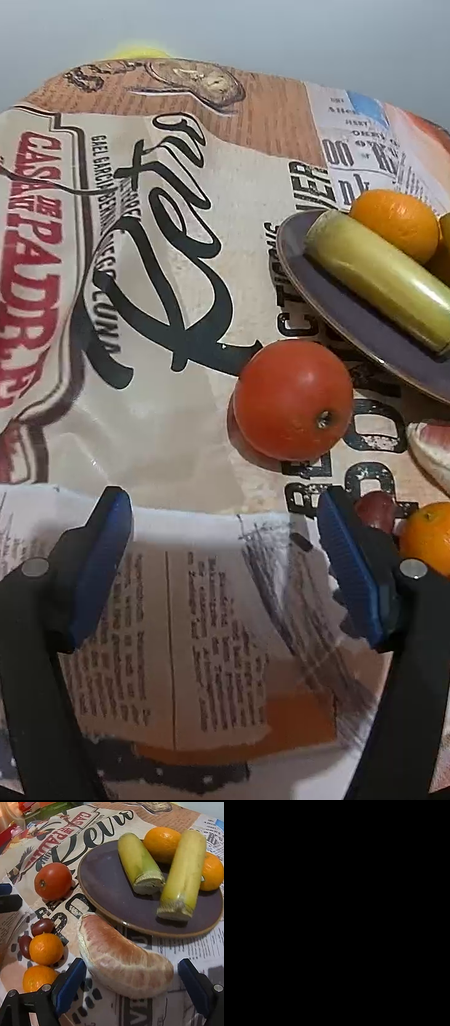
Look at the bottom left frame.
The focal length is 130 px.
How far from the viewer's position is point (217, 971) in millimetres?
96

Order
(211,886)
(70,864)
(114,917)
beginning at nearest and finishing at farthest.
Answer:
1. (114,917)
2. (211,886)
3. (70,864)

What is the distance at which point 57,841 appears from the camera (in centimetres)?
25.2

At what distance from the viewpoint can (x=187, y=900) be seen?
95 millimetres

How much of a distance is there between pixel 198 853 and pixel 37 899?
8.07 inches

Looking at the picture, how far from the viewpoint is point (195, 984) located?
6.6cm

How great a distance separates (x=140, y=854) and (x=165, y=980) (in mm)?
127

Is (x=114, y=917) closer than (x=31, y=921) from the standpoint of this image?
Yes

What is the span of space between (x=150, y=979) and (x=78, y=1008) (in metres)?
0.066

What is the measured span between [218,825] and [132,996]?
49.6cm

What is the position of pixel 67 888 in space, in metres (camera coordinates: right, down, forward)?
(-0.055, -0.032, 0.160)

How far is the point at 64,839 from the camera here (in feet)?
0.846

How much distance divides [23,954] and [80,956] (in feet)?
0.217

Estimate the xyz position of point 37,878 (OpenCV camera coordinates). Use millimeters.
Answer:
(-91, -44, 142)

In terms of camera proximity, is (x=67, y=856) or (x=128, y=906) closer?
(x=128, y=906)

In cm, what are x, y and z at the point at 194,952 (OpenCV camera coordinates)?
(8.1, 3.7, 11.1)

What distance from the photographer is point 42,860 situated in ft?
0.675

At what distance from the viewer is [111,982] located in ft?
0.293

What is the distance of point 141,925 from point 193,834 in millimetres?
116

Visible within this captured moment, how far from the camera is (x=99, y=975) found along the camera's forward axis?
0.304ft

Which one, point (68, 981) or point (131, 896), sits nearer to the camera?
point (68, 981)

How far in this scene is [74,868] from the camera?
195 mm

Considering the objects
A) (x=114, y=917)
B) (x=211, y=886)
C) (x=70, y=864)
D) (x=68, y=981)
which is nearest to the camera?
(x=68, y=981)
